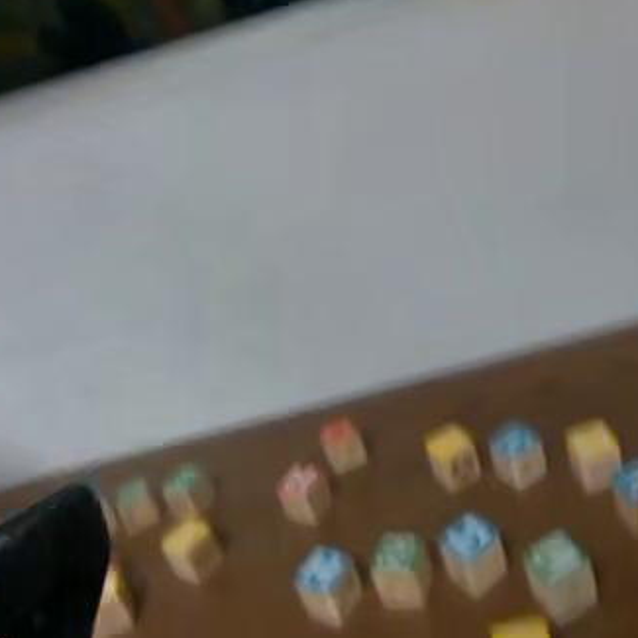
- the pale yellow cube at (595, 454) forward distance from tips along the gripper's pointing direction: 29.7 cm
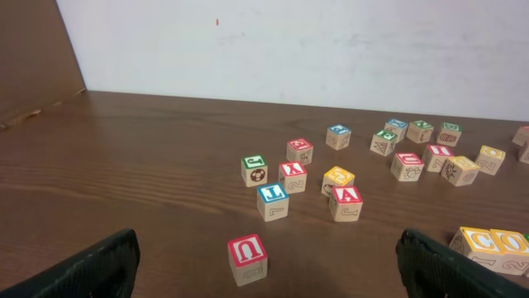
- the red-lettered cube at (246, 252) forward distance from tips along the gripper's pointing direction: 10.8 cm
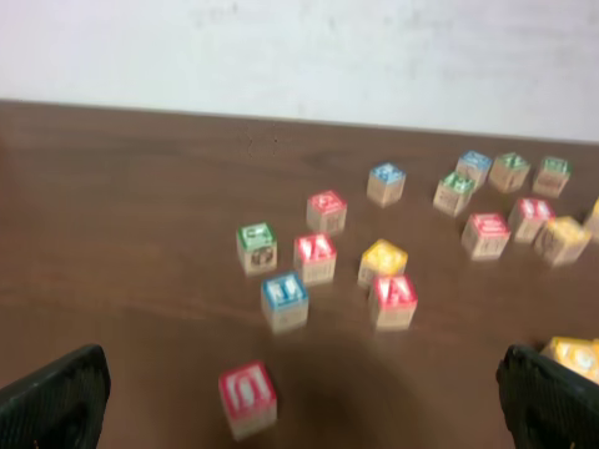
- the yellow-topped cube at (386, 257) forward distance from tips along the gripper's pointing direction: 23.1 cm
